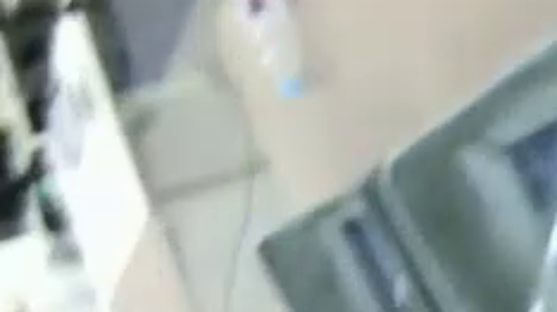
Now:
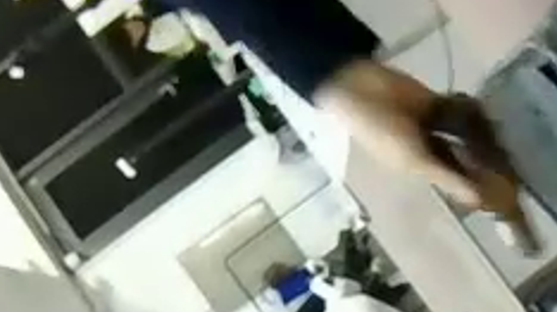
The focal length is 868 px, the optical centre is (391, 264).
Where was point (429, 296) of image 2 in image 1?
out of view
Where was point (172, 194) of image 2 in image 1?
out of view
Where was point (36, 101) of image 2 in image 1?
out of view
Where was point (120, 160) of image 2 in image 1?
out of view
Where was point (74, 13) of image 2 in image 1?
out of view
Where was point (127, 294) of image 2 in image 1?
out of view
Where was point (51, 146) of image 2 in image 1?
out of view
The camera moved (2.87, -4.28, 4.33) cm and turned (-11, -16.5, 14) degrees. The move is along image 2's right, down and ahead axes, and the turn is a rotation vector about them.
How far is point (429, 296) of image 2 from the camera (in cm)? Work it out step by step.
Same point in image 1: out of view, so can't triangulate
Depth by eye ≈ 265.9 cm
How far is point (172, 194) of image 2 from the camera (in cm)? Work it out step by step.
Same point in image 1: out of view, so can't triangulate
Depth by eye ≈ 604.6 cm
